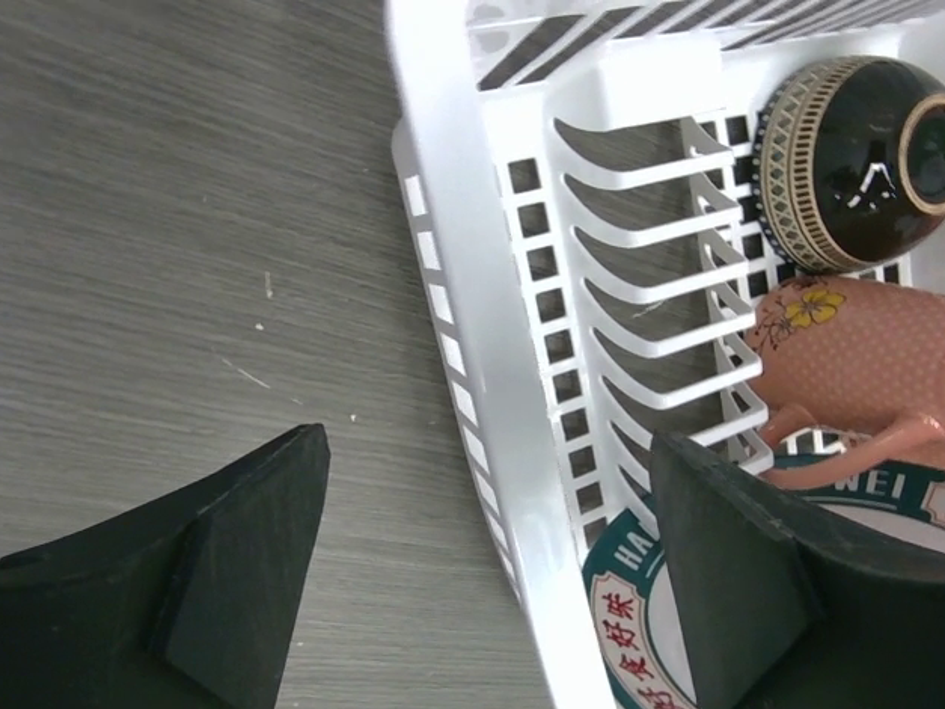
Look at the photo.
With pixel columns counted from the left edge, is the centre column minus the plate at (935, 509)'s column negative or positive? Format: JSON
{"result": "negative"}

Scanning sideways across the image, starting from which edge, left or right, would the plate at (935, 509) turn up sooner? Format: JSON
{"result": "right"}

If you cut the picture in two and binned the half with the mug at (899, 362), which half, left or right, did you bin? Format: JSON
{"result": "right"}

If the mug were slid sideways to the farther side edge of the photo, which edge would it reach, left or right? Format: JSON
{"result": "left"}

